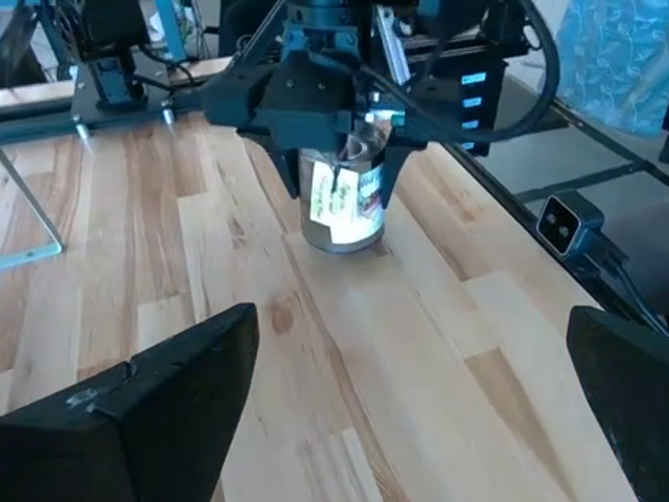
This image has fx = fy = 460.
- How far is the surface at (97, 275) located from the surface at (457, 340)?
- 327 millimetres
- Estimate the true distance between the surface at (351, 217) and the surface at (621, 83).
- 2581 millimetres
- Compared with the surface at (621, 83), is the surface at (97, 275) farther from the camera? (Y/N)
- N
